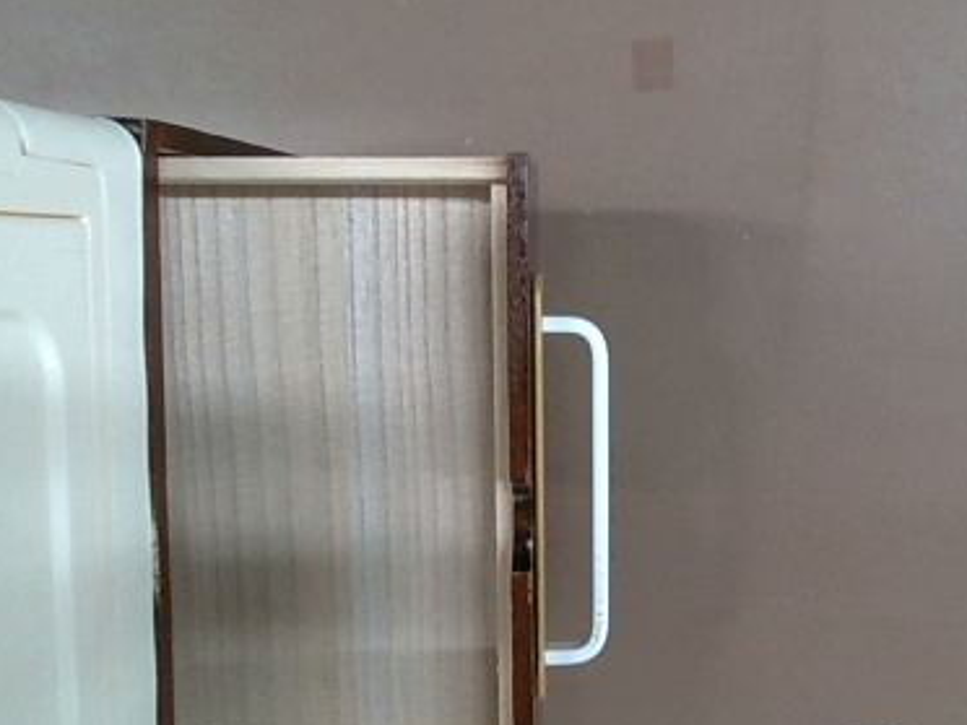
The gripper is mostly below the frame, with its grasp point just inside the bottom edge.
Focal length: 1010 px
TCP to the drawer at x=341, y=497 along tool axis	12.3 inches
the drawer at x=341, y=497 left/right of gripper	left
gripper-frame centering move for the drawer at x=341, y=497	4.7 inches to the left, 2.2 inches down
